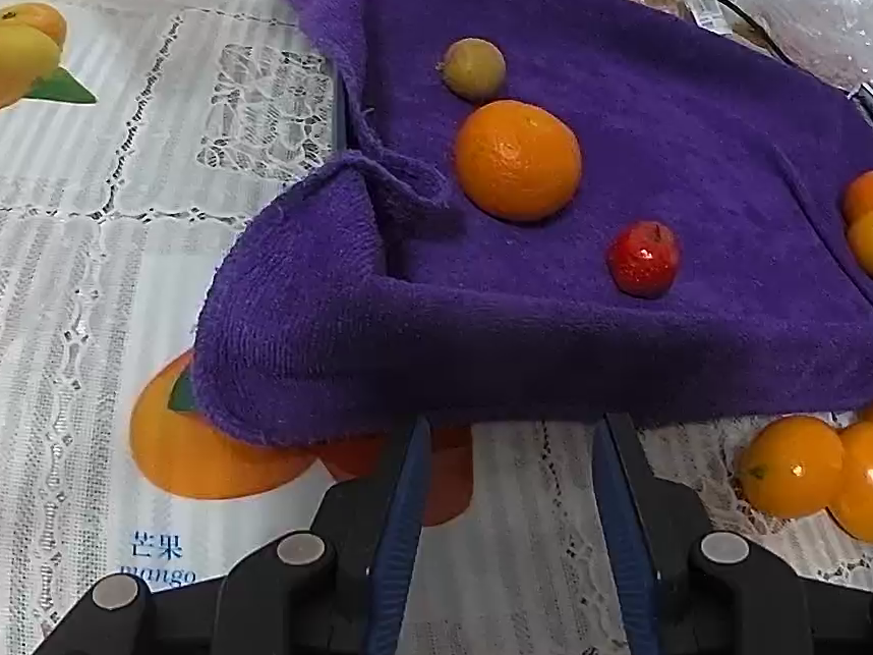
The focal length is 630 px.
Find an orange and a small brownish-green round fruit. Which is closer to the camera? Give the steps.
Orange: pixel (518, 159), depth ≈ 18.4 cm
Small brownish-green round fruit: pixel (472, 67), depth ≈ 22.7 cm
Comparison: 18.4 < 22.7
Closer: orange
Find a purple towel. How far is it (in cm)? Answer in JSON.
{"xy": [370, 296], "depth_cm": 12.2}
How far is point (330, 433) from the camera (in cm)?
13.2
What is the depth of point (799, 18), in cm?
44.2
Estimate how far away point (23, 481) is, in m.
0.097
